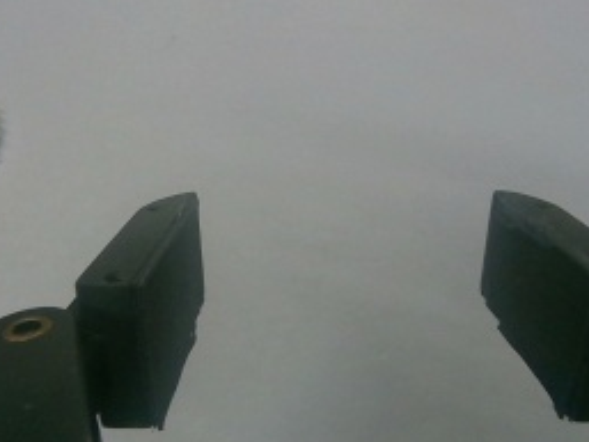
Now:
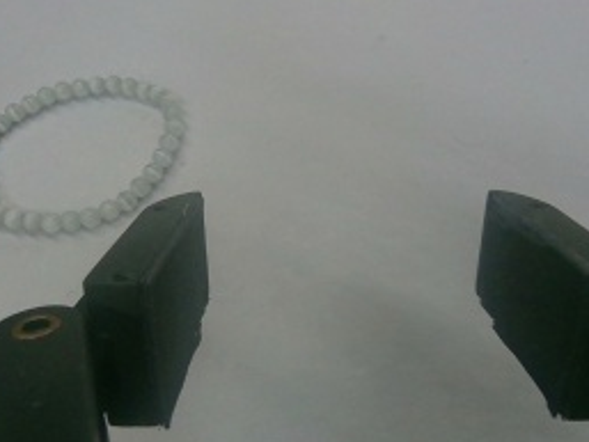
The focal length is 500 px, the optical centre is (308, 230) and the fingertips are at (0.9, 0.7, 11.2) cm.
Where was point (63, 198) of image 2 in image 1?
out of view
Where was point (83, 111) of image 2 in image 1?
out of view
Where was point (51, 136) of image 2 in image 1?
out of view
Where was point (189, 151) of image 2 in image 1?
[6, 151]
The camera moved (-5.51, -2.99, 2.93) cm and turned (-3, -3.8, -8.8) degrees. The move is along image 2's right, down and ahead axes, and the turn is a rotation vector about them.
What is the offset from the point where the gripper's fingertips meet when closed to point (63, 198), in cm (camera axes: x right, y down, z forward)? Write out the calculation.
Match in image 1: out of view, so can't triangulate
Depth ≈ 15.1 cm
Right of the camera = (x − centre x) × depth ÷ focal length = (63 − 308) × 15.1 ÷ 500 = -7.4 cm
Down from the camera = (y − centre y) × depth ÷ focal length = (198 − 230) × 15.1 ÷ 500 = -1.0 cm
From the fingertips = (right, down, depth) − fingertips = (-7.4, -1.0, 15.1) − (0.9, 0.7, 11.2) = (-8.3, -1.7, 3.9) cm
If I closed now, would that point be between the fingertips? no
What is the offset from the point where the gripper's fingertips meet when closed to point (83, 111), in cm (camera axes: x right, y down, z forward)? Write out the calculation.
Match in image 1: out of view, so can't triangulate
Depth ≈ 16.7 cm
Right of the camera = (x − centre x) × depth ÷ focal length = (83 − 308) × 16.7 ÷ 500 = -7.5 cm
Down from the camera = (y − centre y) × depth ÷ focal length = (111 − 230) × 16.7 ÷ 500 = -4.0 cm
From the fingertips = (right, down, depth) − fingertips = (-7.5, -4.0, 16.7) − (0.9, 0.7, 11.2) = (-8.4, -4.7, 5.5) cm
If I closed now, would that point be between the fingertips? no
